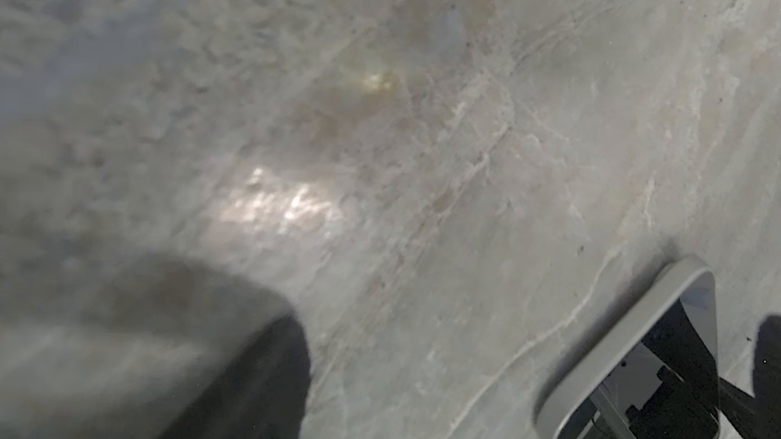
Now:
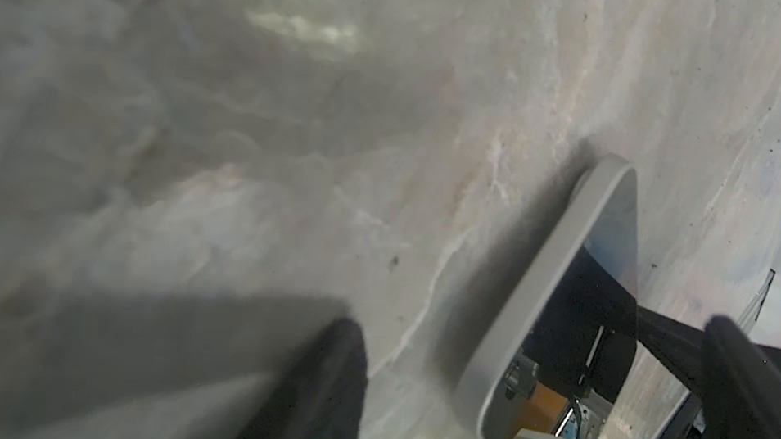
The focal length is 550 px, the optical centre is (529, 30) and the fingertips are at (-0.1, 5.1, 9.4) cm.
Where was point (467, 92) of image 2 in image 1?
[641, 139]
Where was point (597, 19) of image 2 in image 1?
[728, 103]
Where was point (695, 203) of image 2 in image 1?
out of view
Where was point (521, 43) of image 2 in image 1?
[677, 112]
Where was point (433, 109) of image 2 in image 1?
[621, 147]
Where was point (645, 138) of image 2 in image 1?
[753, 210]
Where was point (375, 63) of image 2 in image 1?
[600, 109]
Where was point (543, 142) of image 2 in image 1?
[680, 190]
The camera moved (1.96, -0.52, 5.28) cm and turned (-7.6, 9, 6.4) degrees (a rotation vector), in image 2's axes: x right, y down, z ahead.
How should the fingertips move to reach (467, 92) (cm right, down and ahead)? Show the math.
In image 1: (641, 139)
Lens distortion: small
With the camera's turn undone = (641, 139) rotated by (7.6, -9, -6.4) degrees = (559, 55)
Parallax in x = 559 - 467 = 92 px
Pixels from centre = 559 - 529 = 30 px
Depth = (focal length × move right - pixels from centre × move ahead) / parallax = (550 × 1.96 - 30 × 5.28) / 92 = (1078 - 158.4) / 92 = 919.6 / 92 = 10.0 cm
Right of the camera = (x - centre x) × depth / focal length = (467 - 529) × 10.0 / 550 = -1.1 cm
Down from the camera = (y - centre y) × depth / focal length = (92 - 30) × 10.0 / 550 = 1.1 cm
Offset = (right, down, depth) - fingertips = (-1.1, 1.1, 10.0) - (-0.1, 5.1, 9.4) = (-1.0, -4.0, 0.6) cm
Would closing now pinch that exact spot? no
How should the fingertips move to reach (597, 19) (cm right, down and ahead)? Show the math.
In image 1: (728, 103)
Lens distortion: small
With the camera's turn undone = (728, 103) rotated by (7.6, -9, -6.4) degrees = (636, 11)
Parallax in x = 636 - 597 = 39 px
Pixels from centre = 636 - 529 = 107 px
Depth = (focal length × move right - pixels from centre × move ahead) / parallax = (550 × 1.96 - 107 × 5.28) / 39 = (1078 - 564.96) / 39 = 513.04 / 39 = 13.2 cm
Right of the camera = (x - centre x) × depth / focal length = (597 - 529) × 13.2 / 550 = 1.6 cm
Down from the camera = (y - centre y) × depth / focal length = (19 - 30) × 13.2 / 550 = -0.3 cm
Offset = (right, down, depth) - fingertips = (1.6, -0.3, 13.2) - (-0.1, 5.1, 9.4) = (1.7, -5.4, 3.8) cm
Would closing now pinch that exact spot? no
